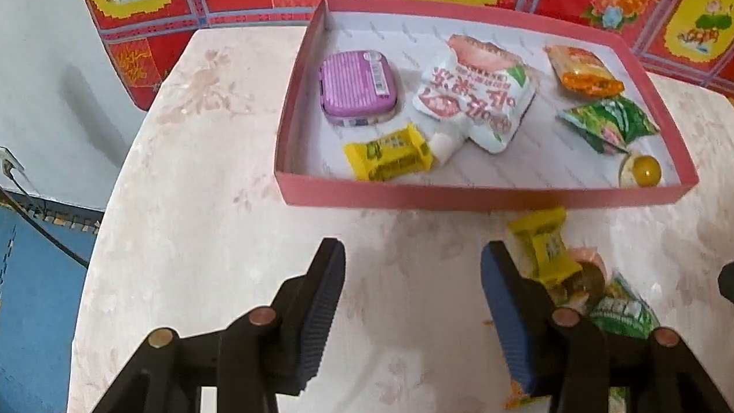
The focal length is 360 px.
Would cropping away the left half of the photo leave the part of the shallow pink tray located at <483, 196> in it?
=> yes
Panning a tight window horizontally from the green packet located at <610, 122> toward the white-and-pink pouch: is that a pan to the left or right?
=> left
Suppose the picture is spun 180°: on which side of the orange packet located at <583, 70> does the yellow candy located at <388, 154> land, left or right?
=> right
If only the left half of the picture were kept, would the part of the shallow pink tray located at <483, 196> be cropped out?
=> yes
